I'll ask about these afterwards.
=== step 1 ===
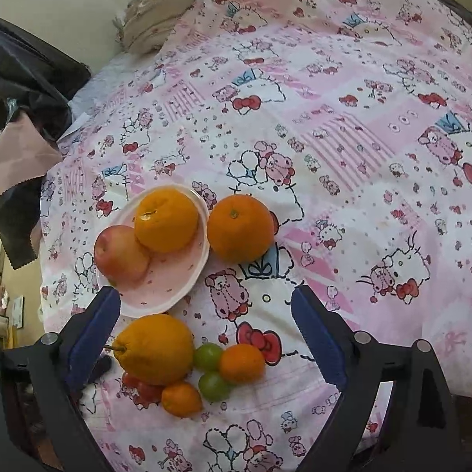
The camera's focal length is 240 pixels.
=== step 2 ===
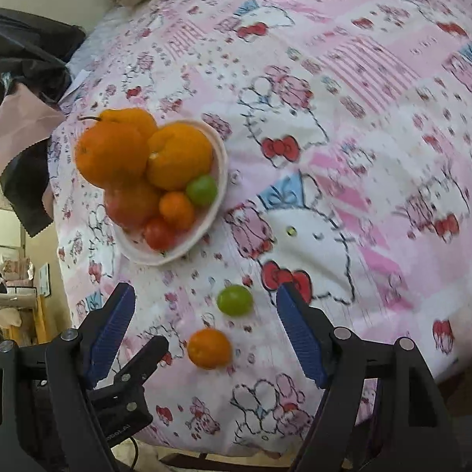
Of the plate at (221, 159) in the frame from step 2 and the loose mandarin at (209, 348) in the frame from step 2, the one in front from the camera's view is the loose mandarin.
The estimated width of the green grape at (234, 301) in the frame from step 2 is 3.5 cm.
